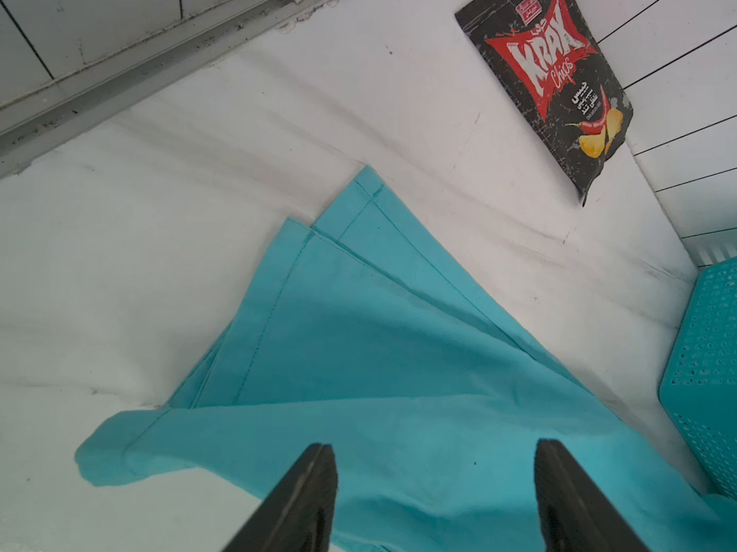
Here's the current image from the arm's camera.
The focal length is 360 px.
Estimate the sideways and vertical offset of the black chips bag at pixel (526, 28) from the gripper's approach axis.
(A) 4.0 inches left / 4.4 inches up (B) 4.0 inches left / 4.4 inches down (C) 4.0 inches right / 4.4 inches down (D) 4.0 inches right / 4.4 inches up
D
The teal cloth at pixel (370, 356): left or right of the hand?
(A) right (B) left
B
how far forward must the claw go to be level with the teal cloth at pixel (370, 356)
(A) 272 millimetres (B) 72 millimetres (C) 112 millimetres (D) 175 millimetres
C
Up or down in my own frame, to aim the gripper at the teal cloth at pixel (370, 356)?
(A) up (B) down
B
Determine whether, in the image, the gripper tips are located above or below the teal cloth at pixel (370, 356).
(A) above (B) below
B
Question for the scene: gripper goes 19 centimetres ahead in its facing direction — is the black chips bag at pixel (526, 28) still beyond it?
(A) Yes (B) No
A
